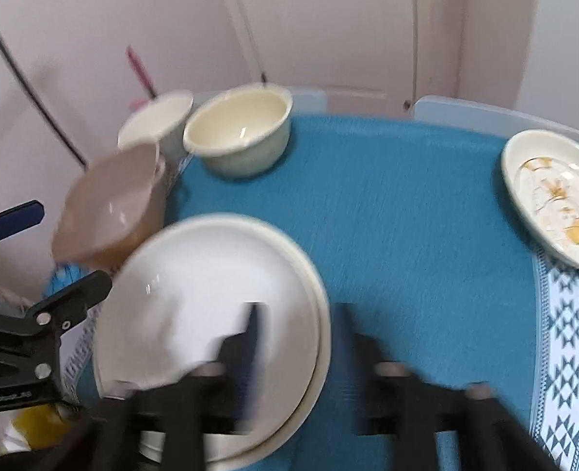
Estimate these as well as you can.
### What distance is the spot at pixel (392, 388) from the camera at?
Looks like 2.7 inches.

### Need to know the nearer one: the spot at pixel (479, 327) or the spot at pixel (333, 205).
The closer one is the spot at pixel (479, 327).

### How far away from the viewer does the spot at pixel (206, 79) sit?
Its depth is about 43.9 inches.

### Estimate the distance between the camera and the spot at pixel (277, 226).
Approximately 10.9 inches.

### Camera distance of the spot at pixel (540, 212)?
About 8.5 inches from the camera.

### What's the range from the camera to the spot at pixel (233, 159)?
Looks like 10.9 inches.

